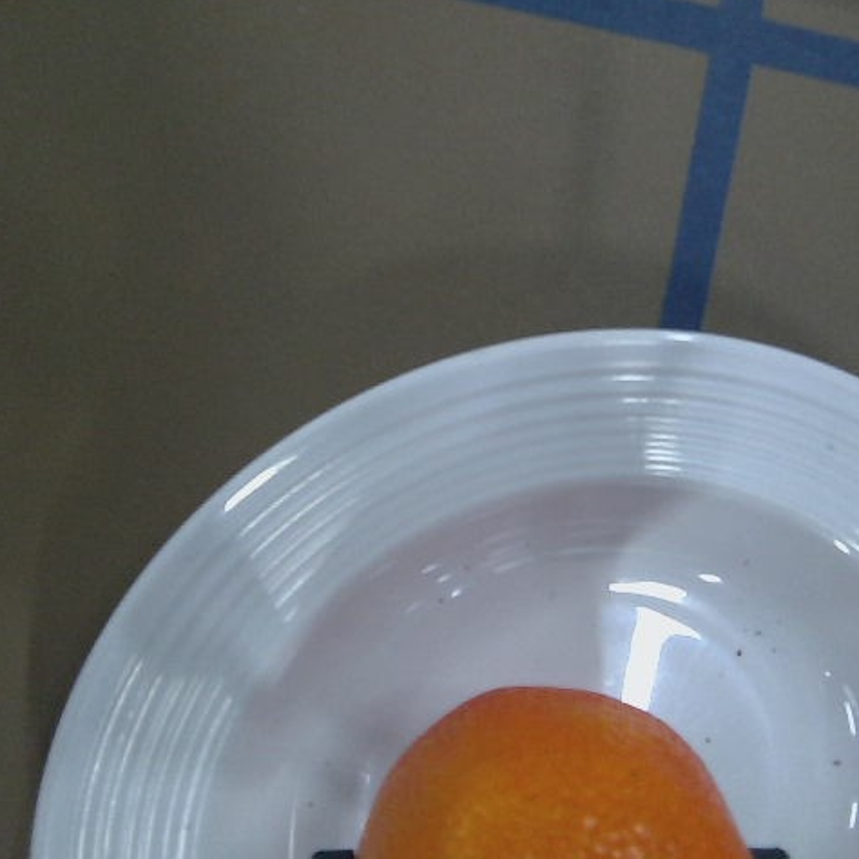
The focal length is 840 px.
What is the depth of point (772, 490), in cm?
16.4
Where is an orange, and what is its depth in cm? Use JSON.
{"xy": [540, 772], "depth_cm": 13.4}
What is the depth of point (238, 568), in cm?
14.7
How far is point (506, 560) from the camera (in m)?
0.170
